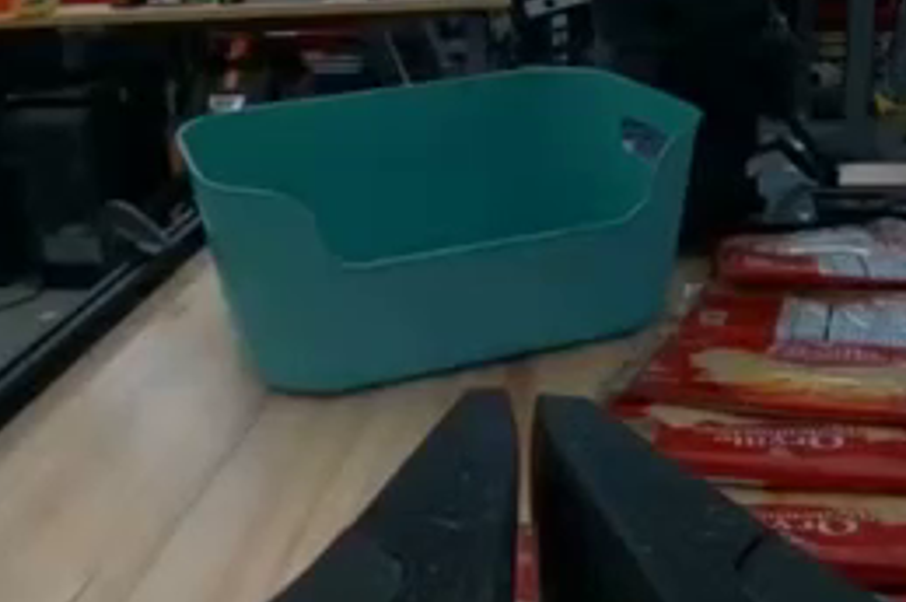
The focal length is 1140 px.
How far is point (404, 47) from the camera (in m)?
3.08
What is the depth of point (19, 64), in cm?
302.3
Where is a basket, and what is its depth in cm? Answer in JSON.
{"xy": [439, 218], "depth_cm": 72.4}
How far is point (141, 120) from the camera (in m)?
3.00
